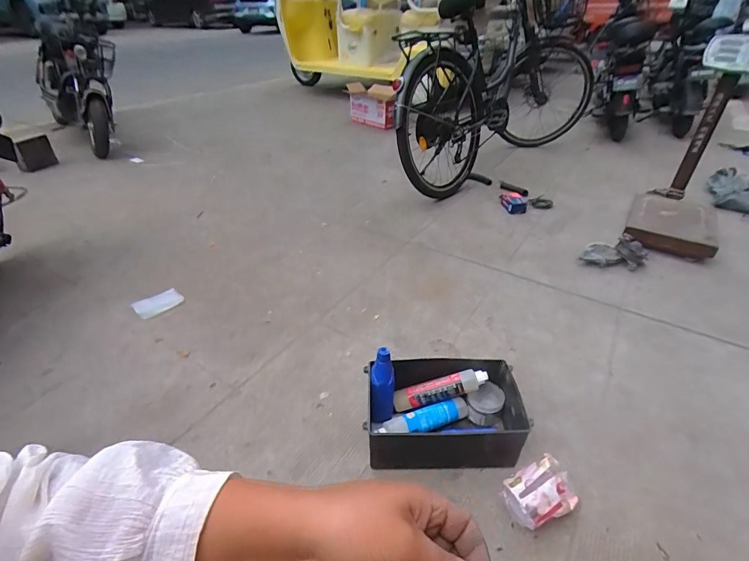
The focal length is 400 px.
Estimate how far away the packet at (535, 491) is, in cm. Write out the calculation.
Edge pixels: (506, 505), (566, 472)
Actual span: about 13.3 cm
Span in the image = sqrt((566 - 506)^2 + (505 - 472)^2) = 68 px
Depth = focal length * actual span / span in the image = 400 * 13.3 / 68 = 78.2 cm
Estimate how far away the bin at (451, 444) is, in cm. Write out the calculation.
Edge pixels: (367, 424), (531, 423)
Actual span: about 36.5 cm
Span in the image = sqrt((531 - 367)^2 + (424 - 423)^2) = 164 px
Depth = focal length * actual span / span in the image = 400 * 36.5 / 164 = 89.0 cm
